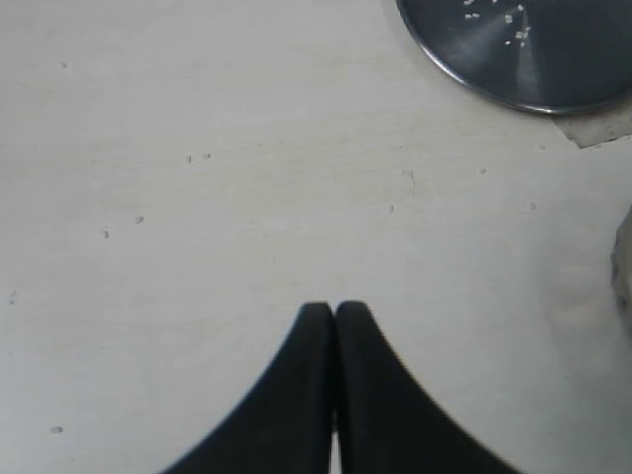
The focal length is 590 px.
| depth to point (146, 431) | 30.5 centimeters |
| est. distance point (502, 143) to point (179, 452) | 26.6 centimeters |
| point (179, 452) distance from viewpoint | 30.3 centimeters |
| more distant: point (502, 143) or point (260, 342) | Point (502, 143) |
| point (180, 429) distance from lens | 30.7 centimeters |
| distance from camera to point (452, 218) | 36.6 centimeters |
| distance from point (180, 429) to point (146, 431) | 1.6 centimeters |
